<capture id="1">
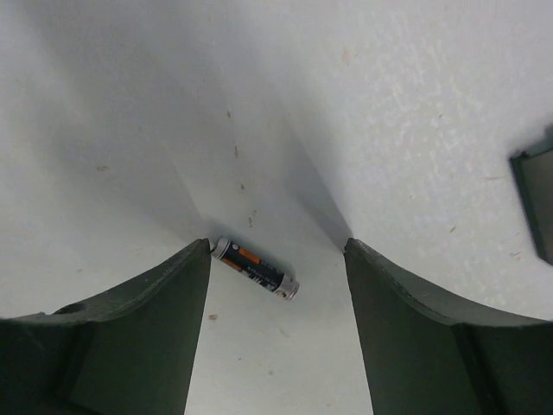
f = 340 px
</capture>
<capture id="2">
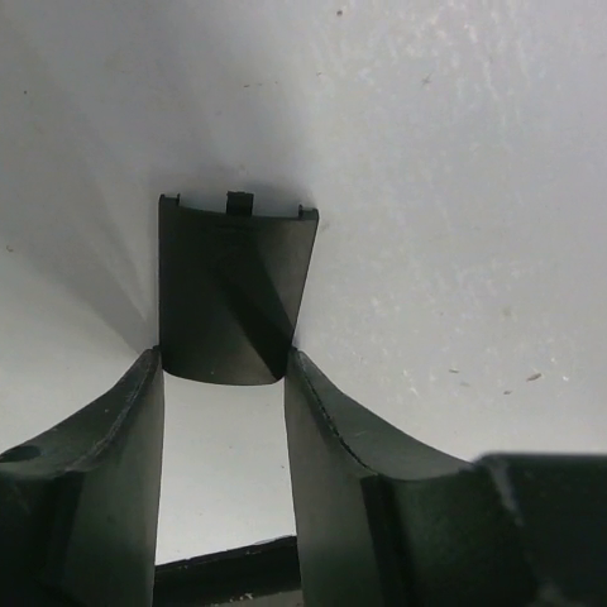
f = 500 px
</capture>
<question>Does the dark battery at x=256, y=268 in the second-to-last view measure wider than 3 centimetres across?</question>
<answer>nope</answer>
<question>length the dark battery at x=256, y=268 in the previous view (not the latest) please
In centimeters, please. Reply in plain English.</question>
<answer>4.7 centimetres or so.</answer>
